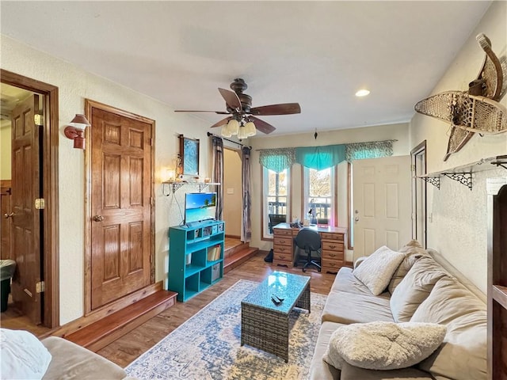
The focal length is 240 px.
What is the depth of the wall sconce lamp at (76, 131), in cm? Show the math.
Opposite edges: (77, 114), (77, 148)
True span ≈ 32.0 cm
Span in the image = 148 − 114 = 34 px
Distance from the camera = focal length × true span / span in the image = 240 × 32.0 / 34 = 225.9 cm
